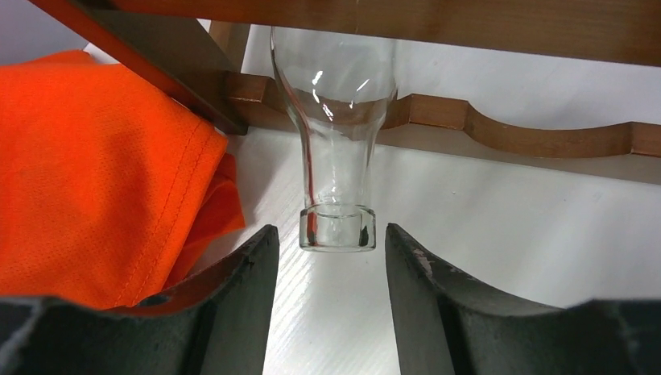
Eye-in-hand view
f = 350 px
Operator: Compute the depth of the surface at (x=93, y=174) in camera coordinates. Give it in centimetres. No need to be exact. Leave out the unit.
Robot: 14
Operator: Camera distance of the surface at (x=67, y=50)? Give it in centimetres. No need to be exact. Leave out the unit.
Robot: 24
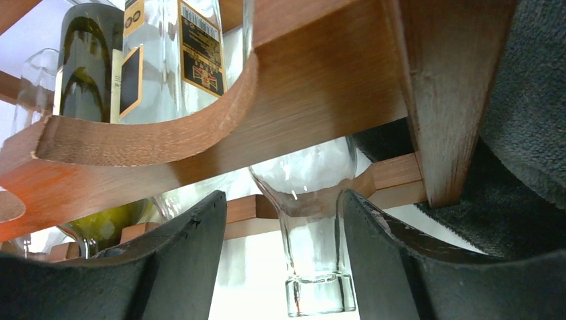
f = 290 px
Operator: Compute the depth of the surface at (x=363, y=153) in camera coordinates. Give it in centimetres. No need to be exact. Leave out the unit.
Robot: 19
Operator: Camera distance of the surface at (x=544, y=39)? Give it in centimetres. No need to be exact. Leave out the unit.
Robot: 9
